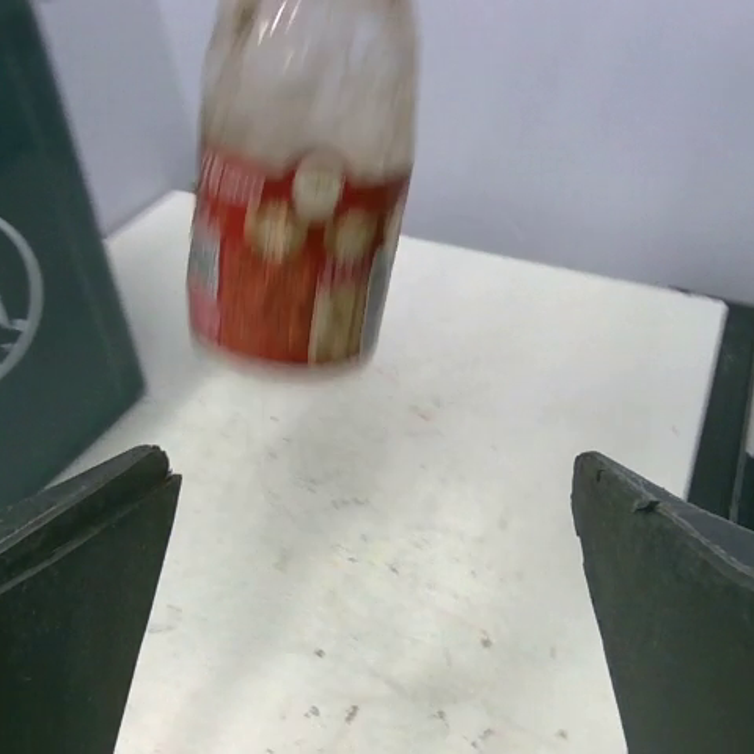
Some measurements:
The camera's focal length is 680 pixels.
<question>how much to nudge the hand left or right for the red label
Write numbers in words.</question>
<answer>Left: two centimetres</answer>
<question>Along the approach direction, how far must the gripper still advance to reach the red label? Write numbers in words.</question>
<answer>Five centimetres</answer>
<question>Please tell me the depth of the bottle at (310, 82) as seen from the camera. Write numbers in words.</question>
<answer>Sixteen centimetres</answer>
